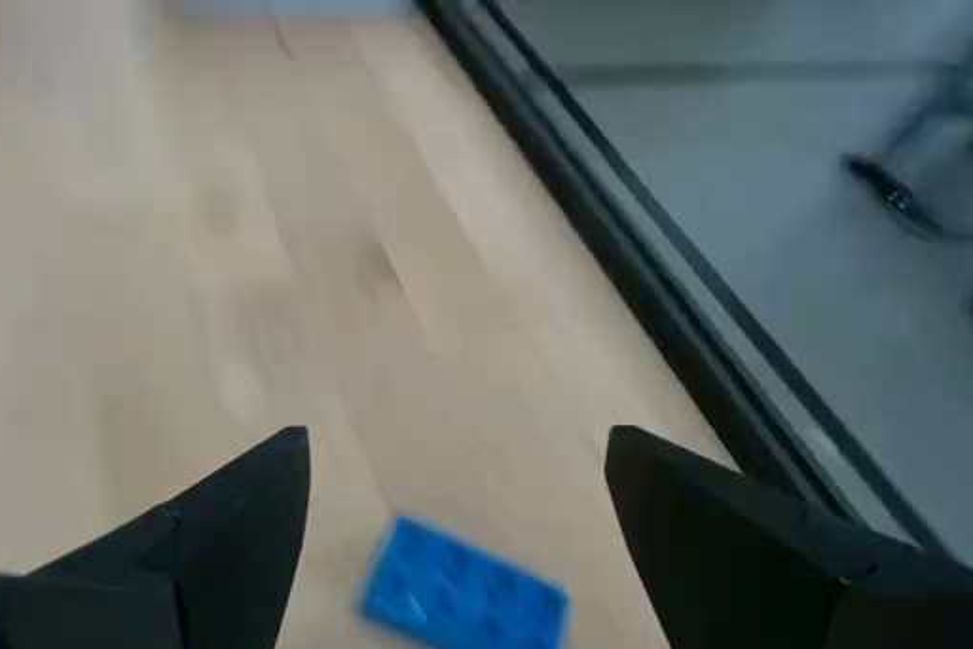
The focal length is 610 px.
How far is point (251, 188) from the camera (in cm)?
31.8
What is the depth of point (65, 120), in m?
0.32
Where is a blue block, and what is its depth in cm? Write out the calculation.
Pixel: (467, 598)
Opposite edges: (373, 560), (560, 648)
Size in the image = √((560 − 373)² + (648 − 560)²) = 207 px
Real size ≈ 6.5 cm
Distance = focal length × real size / size in the image = 610 × 6.5 / 207 = 19.2 cm
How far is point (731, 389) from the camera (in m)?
0.27
